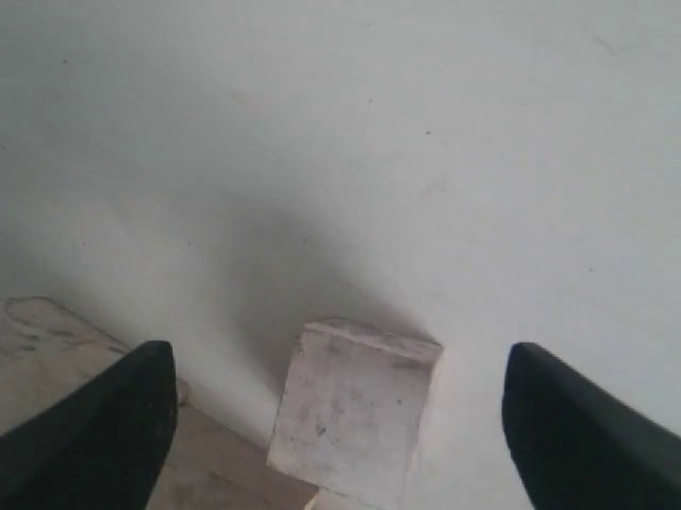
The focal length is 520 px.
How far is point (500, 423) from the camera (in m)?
0.170
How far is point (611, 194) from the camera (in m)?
0.168
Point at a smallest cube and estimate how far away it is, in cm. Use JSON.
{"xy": [360, 379], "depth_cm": 13.2}
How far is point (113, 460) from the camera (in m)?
0.090
